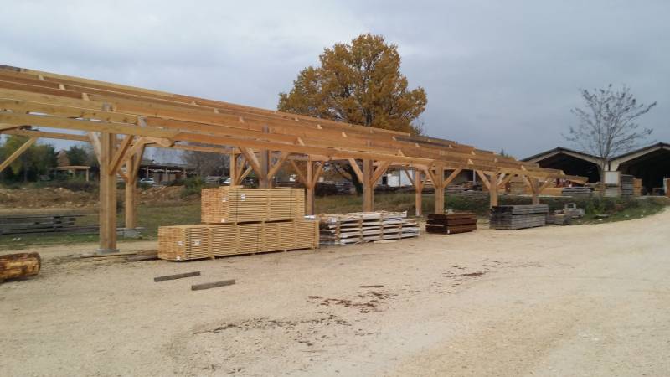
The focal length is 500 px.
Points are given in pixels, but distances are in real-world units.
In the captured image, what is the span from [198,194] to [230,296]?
3410 centimetres

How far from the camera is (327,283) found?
9.12 m

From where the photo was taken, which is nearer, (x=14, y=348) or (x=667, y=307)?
(x=14, y=348)

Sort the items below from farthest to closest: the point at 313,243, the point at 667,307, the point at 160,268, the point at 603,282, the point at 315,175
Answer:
the point at 315,175, the point at 313,243, the point at 160,268, the point at 603,282, the point at 667,307

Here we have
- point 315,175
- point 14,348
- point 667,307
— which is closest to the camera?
point 14,348

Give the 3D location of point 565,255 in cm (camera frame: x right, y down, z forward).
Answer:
(591, 173, 1280)

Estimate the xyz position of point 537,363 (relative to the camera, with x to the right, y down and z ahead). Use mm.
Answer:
(1963, 1694, 4848)

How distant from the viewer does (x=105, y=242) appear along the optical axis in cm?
1241

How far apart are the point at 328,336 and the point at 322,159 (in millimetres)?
13810

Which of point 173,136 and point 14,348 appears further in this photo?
point 173,136

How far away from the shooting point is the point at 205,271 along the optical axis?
414 inches

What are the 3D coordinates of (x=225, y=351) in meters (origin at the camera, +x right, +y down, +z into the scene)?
(-1.15, 1.71, 5.24)

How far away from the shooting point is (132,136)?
11.3 meters

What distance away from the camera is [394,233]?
17.4m

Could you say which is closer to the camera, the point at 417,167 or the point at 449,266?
the point at 449,266

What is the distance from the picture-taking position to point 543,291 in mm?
8312

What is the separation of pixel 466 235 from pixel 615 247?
5.50 metres

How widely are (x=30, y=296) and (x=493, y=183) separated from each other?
19430 mm

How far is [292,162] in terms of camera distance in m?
18.3

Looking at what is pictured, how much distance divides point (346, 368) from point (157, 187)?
43.4m

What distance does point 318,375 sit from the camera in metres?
4.54

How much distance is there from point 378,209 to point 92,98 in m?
20.4

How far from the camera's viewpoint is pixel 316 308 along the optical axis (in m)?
7.19
